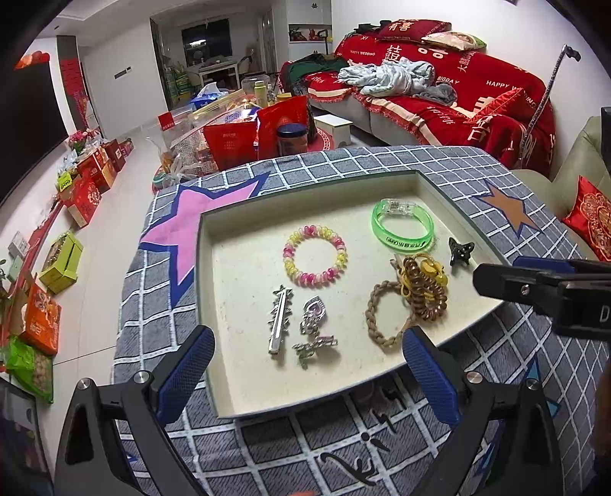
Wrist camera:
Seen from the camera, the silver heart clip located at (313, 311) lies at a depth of nineteen centimetres.
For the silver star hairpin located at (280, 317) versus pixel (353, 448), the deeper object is the silver star hairpin located at (280, 317).
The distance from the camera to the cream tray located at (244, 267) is twenty-three centimetres.
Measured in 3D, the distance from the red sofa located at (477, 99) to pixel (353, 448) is one hundred seventy-nine centimetres.
